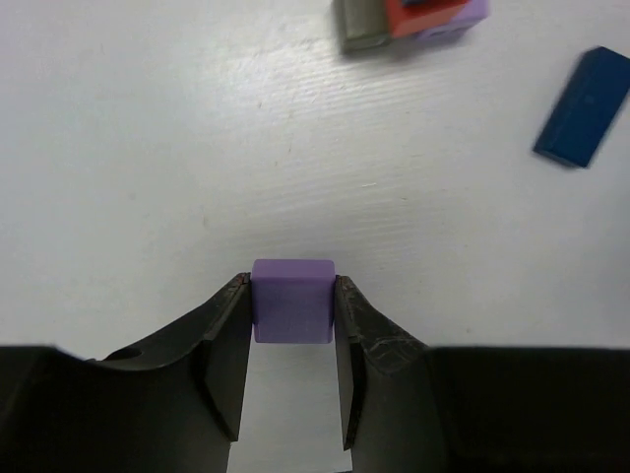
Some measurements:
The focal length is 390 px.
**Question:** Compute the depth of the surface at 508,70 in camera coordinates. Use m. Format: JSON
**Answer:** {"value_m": 0.221}

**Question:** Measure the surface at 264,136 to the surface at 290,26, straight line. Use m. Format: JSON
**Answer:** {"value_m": 0.063}

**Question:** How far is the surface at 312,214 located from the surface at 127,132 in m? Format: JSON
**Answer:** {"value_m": 0.123}

